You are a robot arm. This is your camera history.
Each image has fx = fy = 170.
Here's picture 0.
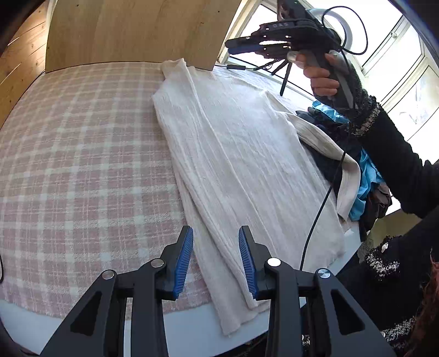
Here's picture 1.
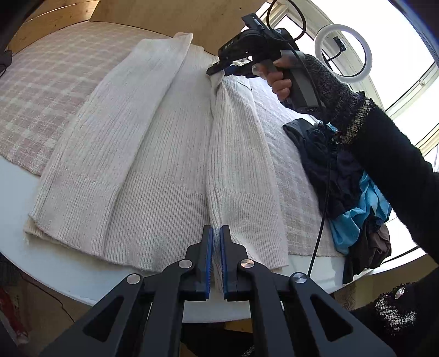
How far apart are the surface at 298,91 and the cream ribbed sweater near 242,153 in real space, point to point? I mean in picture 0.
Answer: They're about 69.6 centimeters apart.
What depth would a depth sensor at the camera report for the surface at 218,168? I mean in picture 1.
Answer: 16.4 centimeters.
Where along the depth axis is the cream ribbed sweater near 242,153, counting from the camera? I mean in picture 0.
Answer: Estimated at 26.6 centimeters.
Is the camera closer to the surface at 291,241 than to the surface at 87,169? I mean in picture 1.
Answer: No.
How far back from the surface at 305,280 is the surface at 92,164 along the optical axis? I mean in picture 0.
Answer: About 10.5 centimeters further away.
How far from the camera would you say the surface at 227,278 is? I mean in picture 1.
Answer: Around 7.0 centimeters.
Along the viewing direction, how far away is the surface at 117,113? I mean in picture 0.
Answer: 21.8 centimeters.
